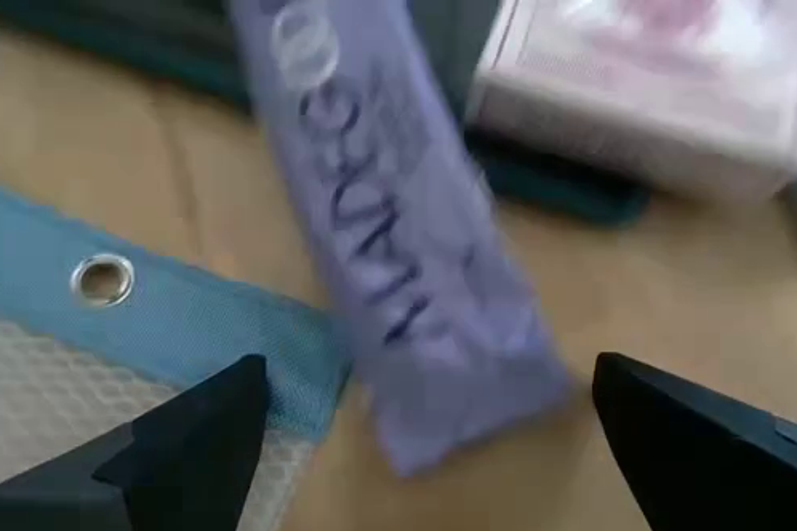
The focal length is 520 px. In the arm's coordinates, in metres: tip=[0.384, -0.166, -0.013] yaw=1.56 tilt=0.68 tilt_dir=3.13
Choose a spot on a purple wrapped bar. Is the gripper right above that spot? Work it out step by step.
Purple wrapped bar: at (404, 274)
Spot straight below the gripper: (438, 377)
Error right in the image ≈ -0.008 m
Error up in the image ≈ 0.014 m
Image right, in the arm's axes = (cos(yaw), sin(yaw)) = (cos(1.56), sin(1.56)) = (0.011, 1.000)
Image up, in the arm's axes = (-sin(yaw), cos(yaw)) = (-1.000, 0.011)
Move = error right × image right + error up × image up = -0.008 × (0.011, 1.000) + 0.014 × (-1.000, 0.011) = (-0.014, -0.008) m
Target = tip + move = (0.384, -0.166) + (-0.014, -0.008) = (0.370, -0.174) m
Length of the move = √((-0.014)² + (-0.008)²) = 0.016 m
Lined up (within 0.02 m)? 0.016 < 0.02, so yes
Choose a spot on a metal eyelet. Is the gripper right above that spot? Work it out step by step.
Metal eyelet: at (100, 280)
Spot straight below the gripper: (438, 377)
Error right in the image ≈ -0.073 m
Error up in the image ≈ 0.020 m
Image right, in the arm's axes = (cos(yaw), sin(yaw)) = (cos(1.56), sin(1.56)) = (0.011, 1.000)
Image up, in the arm's axes = (-sin(yaw), cos(yaw)) = (-1.000, 0.011)
Move = error right × image right + error up × image up = -0.073 × (0.011, 1.000) + 0.020 × (-1.000, 0.011) = (-0.021, -0.073) m
Target = tip + move = (0.384, -0.166) + (-0.021, -0.073) = (0.363, -0.239) m
Length of the move = √((-0.021)² + (-0.073)²) = 0.076 m
Lined up (within 0.02 m)? 0.076 ≥ 0.02, so no
